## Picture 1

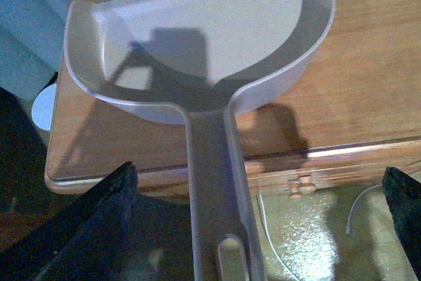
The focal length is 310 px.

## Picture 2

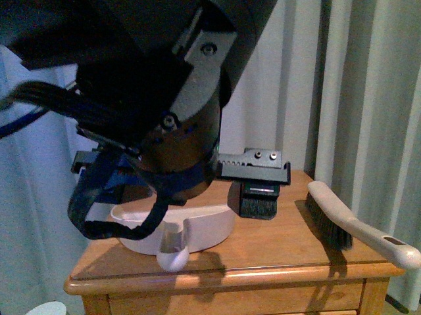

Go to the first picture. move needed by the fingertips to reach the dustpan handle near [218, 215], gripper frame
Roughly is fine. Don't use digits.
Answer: Sixteen millimetres to the left, fifty-eight millimetres down and thirty-four millimetres forward.
